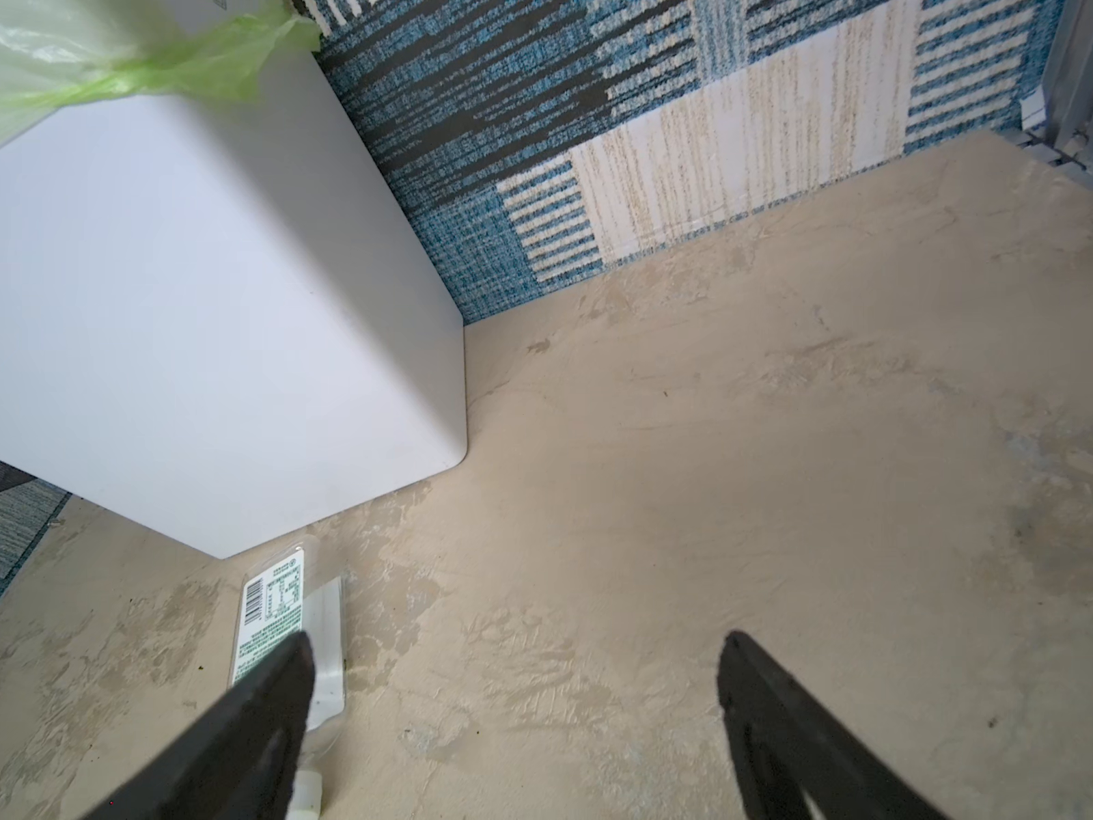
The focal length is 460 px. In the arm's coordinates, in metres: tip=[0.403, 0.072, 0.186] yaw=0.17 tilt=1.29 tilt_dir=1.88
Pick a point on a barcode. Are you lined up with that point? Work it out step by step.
Barcode: at (258, 585)
Spot straight below the gripper: (673, 790)
Error right in the image ≈ -0.252 m
Error up in the image ≈ 0.116 m
Image right, in the arm's axes = (cos(yaw), sin(yaw)) = (cos(0.17), sin(0.17)) = (0.986, 0.169)
Image up, in the arm's axes = (-sin(yaw), cos(yaw)) = (-0.169, 0.986)
Move = error right × image right + error up × image up = -0.252 × (0.986, 0.169) + 0.116 × (-0.169, 0.986) = (-0.268, 0.072) m
New position = tip + move = (0.403, 0.072) + (-0.268, 0.072) = (0.135, 0.144) m
Distance to move = √((-0.268)² + 0.072²) = 0.278 m
Lined up (within 0.02 m)? 0.278 ≥ 0.02, so no
